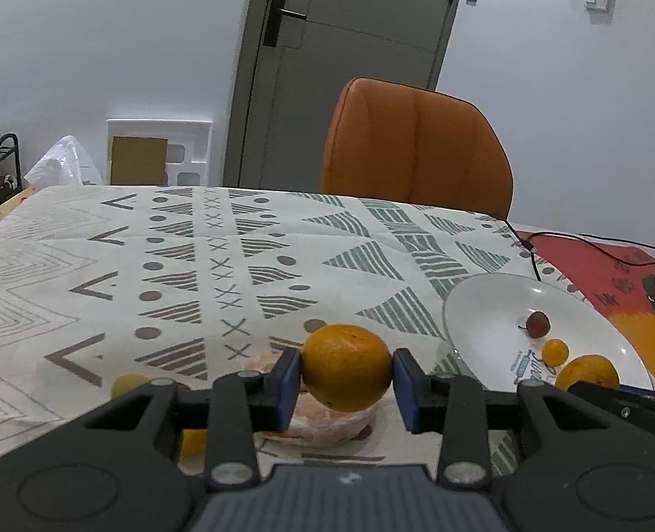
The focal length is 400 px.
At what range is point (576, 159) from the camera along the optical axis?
94.8 centimetres

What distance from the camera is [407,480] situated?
57 millimetres

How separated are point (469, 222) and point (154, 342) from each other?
18.37 inches

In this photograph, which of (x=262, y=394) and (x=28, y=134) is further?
(x=28, y=134)

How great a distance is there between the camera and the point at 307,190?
5.827 feet

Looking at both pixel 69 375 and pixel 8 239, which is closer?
pixel 69 375

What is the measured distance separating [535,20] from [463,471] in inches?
57.35

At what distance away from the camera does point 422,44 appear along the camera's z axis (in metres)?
1.522

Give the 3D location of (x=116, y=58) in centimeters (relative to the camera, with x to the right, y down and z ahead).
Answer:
(-85.5, -81.9, 126.8)

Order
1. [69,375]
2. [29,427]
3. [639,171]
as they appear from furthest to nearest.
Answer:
[639,171] → [69,375] → [29,427]

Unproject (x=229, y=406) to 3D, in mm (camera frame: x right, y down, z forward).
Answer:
(-22, 32, 84)

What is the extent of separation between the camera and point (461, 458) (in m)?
0.063

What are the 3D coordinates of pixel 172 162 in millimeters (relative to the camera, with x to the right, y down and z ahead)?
(-652, -430, 1538)

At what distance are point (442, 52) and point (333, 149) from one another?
1276 mm

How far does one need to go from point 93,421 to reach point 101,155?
173.1cm

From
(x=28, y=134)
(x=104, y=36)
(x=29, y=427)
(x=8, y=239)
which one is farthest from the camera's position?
(x=28, y=134)

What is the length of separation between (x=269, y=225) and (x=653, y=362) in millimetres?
480

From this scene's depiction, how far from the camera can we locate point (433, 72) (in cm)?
160.7

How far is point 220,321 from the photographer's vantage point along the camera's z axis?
0.275 m

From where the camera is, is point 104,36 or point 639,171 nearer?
point 639,171

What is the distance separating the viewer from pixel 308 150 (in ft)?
5.515

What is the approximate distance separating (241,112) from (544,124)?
45.31 inches

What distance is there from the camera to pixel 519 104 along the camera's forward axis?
1.154 m
